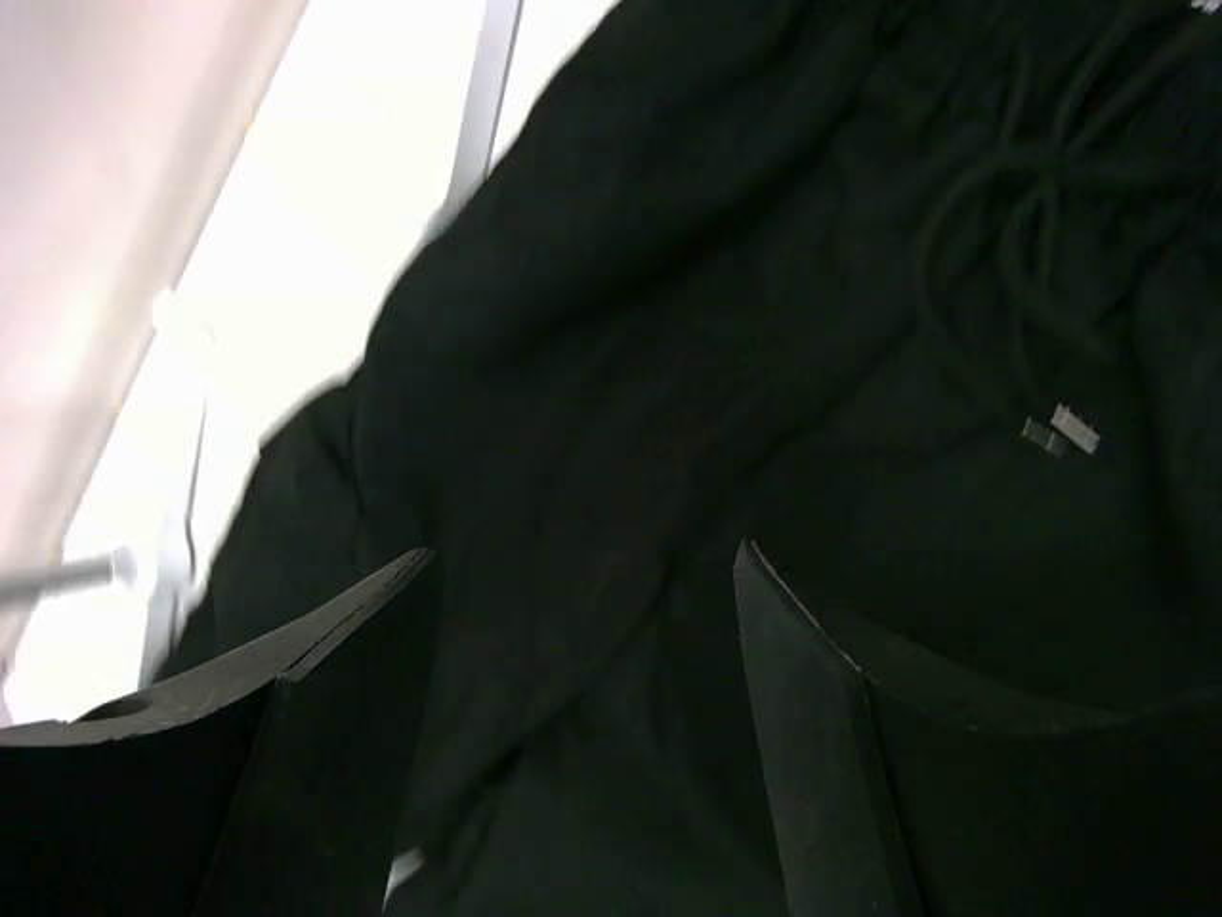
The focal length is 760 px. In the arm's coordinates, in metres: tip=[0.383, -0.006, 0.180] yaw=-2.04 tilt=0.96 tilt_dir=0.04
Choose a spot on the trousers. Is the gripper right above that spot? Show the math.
Trousers: pixel (669, 287)
Going straight down, the gripper lands at: (831, 491)
Offset right in the picture ≈ -0.061 m
Offset up in the picture ≈ 0.076 m
Picture right, in the arm's axes = (cos(yaw), sin(yaw)) = (cos(-2.04), sin(-2.04)) = (-0.452, -0.892)
Picture up, in the arm's axes = (-sin(yaw), cos(yaw)) = (0.892, -0.452)
Move = offset right * picture right + offset up * picture up = -0.061 * (-0.452, -0.892) + 0.076 * (0.892, -0.452) = (0.095, 0.020) m
New position = tip + move = (0.383, -0.006) + (0.095, 0.020) = (0.478, 0.014) m
Distance to move = sqrt(0.095^2 + 0.020^2) = 0.097 m
Lined up (within 0.02 m)? 0.097 >= 0.02, so no
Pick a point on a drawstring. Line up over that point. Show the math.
Drawstring: pixel (1012, 251)
Going straight down, the gripper lands at: (831, 491)
Offset right in the picture ≈ 0.056 m
Offset up in the picture ≈ 0.075 m
Picture right, in the arm's axes = (cos(yaw), sin(yaw)) = (cos(-2.04), sin(-2.04)) = (-0.452, -0.892)
Picture up, in the arm's axes = (-sin(yaw), cos(yaw)) = (0.892, -0.452)
Move = offset right * picture right + offset up * picture up = 0.056 * (-0.452, -0.892) + 0.075 * (0.892, -0.452) = (0.042, -0.084) m
New position = tip + move = (0.383, -0.006) + (0.042, -0.084) = (0.425, -0.090) m
Distance to move = sqrt(0.042^2 + (-0.084)^2) = 0.094 m
Lined up to begin with (within 0.02 m)? 0.094 >= 0.02, so no
